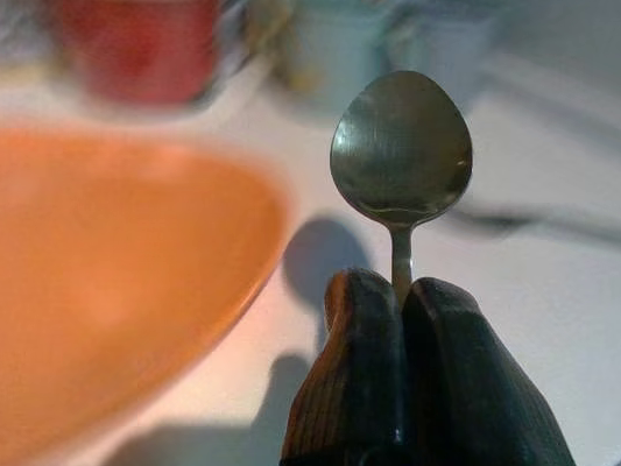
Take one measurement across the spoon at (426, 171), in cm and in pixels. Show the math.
True size ≈ 3.9 cm
Edges: (358, 209), (471, 147)
Size in the image = √((471 − 358)² + (209 − 147)²) = 129 px
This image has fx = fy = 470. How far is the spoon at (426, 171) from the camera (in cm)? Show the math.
Distance = focal length × true size ÷ size in the image = 470 × 3.9 ÷ 129 = 14.2 cm
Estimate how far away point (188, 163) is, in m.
0.256
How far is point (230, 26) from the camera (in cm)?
40.8
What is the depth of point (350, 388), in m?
0.063
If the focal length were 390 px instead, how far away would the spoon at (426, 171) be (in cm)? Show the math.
Distance = focal length × true size ÷ size in the image = 390 × 3.9 ÷ 129 = 11.8 cm
